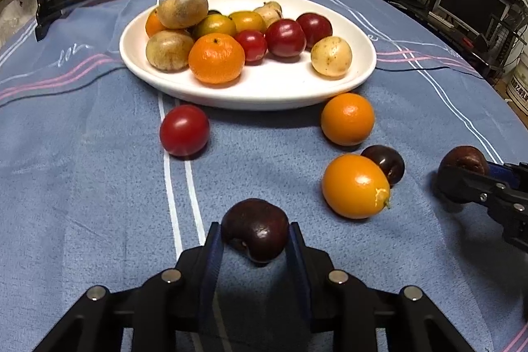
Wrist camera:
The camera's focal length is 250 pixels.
Which border of the frame, left or right, lies furthest from the dark plum? Answer: Left
Taking x as the pixel column, increasing rightward, which object would argmin over x return: the dark cherry-like fruit at 255,226 or the dark plum? Answer: The dark cherry-like fruit
